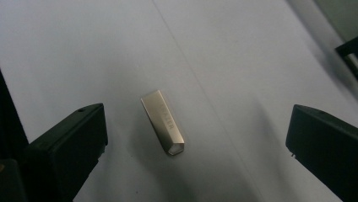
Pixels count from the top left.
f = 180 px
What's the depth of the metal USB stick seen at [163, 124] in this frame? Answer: The metal USB stick seen at [163, 124] sits about 11.0 centimeters away.
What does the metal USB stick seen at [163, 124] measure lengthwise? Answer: Roughly 3.9 centimeters.
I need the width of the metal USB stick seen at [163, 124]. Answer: About 1.3 centimeters.
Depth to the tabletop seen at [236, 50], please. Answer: About 11.6 centimeters from the camera.
